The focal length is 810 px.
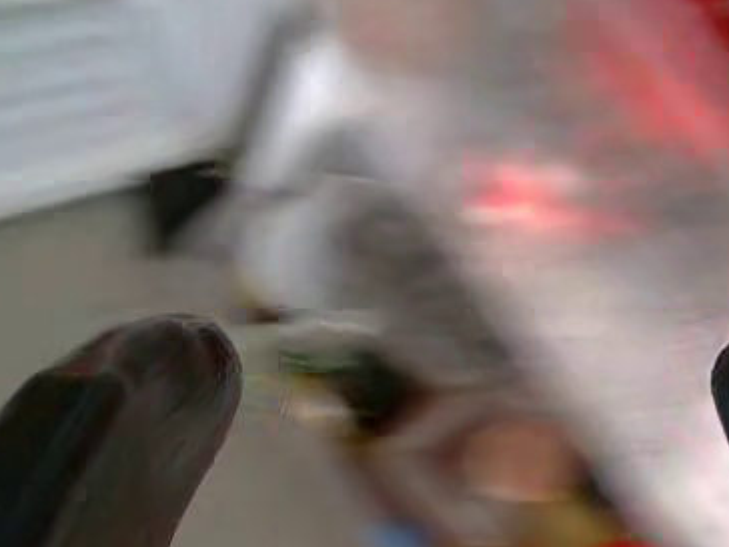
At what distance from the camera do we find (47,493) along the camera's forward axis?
0.211 feet

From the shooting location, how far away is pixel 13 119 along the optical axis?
55.2 centimetres

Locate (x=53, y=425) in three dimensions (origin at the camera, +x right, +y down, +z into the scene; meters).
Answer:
(-0.027, 0.013, 0.071)

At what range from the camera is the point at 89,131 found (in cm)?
56.7

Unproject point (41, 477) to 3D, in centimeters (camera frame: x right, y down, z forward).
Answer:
(-2.6, 1.6, 6.5)

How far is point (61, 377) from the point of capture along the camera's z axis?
3.04 inches

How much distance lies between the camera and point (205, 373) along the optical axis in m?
0.096

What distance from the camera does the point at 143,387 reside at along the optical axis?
0.079 meters

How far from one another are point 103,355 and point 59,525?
0.069 feet

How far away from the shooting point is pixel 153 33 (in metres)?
0.587

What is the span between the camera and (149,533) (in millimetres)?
80

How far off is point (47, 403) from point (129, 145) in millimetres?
539

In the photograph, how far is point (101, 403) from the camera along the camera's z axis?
73 mm

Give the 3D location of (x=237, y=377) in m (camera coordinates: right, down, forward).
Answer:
(-0.017, 0.014, 0.109)
